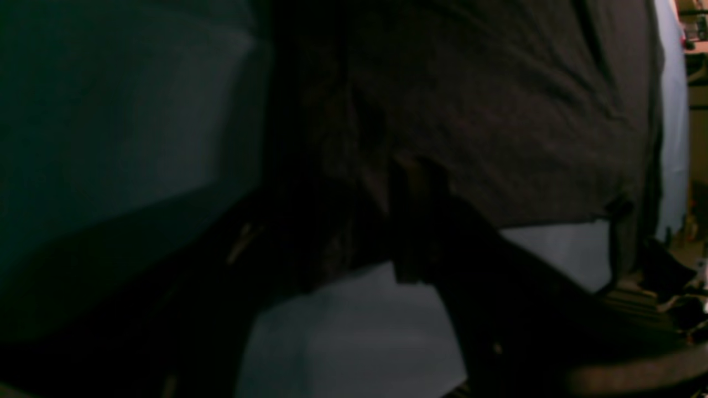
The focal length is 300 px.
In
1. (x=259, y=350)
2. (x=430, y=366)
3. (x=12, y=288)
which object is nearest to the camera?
(x=12, y=288)

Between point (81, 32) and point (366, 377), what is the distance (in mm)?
164

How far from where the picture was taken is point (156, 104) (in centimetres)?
8.7

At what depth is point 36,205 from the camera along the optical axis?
0.075m

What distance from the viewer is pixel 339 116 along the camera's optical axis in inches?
4.49

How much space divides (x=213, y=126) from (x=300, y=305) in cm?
7.2

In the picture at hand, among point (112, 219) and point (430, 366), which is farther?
point (430, 366)

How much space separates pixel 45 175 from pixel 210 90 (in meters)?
0.048

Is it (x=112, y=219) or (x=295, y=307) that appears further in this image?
(x=295, y=307)

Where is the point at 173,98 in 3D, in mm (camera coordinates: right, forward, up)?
(-56, 90, 31)

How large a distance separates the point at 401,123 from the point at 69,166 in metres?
0.118

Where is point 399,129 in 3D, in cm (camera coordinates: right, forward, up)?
(1.8, 14.0, 3.4)

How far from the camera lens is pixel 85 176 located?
0.080 meters

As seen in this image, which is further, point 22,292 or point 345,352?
point 345,352

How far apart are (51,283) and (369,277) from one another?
0.106 meters

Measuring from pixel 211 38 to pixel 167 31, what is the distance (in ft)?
0.039

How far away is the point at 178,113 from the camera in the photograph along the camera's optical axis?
91 millimetres

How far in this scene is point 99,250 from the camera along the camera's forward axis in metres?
0.083

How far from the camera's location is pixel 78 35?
75mm

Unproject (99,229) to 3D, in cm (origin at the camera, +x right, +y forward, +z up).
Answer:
(-7.3, 8.3, -0.8)

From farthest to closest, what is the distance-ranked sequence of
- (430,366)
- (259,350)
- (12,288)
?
(430,366) → (259,350) → (12,288)

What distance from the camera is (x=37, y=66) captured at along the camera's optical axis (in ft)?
0.235

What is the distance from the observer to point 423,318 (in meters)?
0.167
